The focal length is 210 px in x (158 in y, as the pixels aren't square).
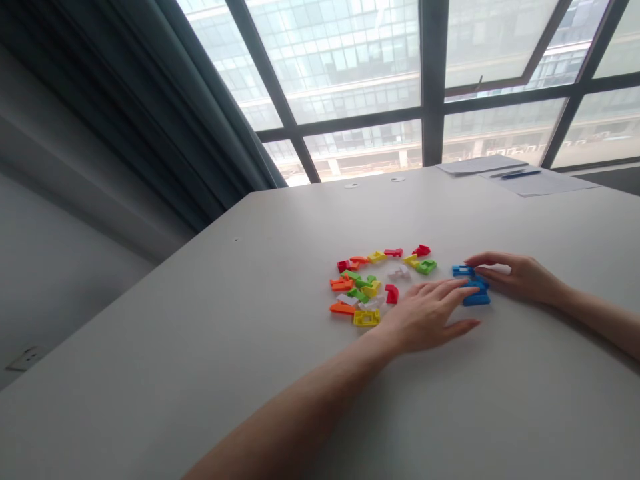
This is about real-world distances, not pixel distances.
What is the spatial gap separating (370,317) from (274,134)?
1.394 meters

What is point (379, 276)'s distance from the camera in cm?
37.8

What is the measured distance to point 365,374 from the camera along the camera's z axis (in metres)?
0.212

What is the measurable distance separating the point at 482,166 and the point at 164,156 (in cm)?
147.5

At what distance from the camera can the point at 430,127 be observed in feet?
3.481

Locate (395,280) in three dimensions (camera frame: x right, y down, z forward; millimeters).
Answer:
(135, 98, 354)

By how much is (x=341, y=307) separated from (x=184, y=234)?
4.487 ft

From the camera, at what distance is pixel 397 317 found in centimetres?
25.2

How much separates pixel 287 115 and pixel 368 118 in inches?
17.58

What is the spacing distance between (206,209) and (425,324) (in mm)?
1455

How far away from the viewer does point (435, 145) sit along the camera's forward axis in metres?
1.119

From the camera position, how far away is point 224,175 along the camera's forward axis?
1303mm

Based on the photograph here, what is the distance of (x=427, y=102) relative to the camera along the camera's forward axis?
3.301ft

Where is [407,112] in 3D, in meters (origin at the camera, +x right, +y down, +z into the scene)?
(0.483, -0.954, 1.079)

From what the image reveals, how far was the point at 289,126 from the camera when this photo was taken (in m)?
1.240

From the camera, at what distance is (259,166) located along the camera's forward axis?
1.240m

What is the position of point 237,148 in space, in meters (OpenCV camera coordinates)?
(-0.386, -0.610, 1.179)
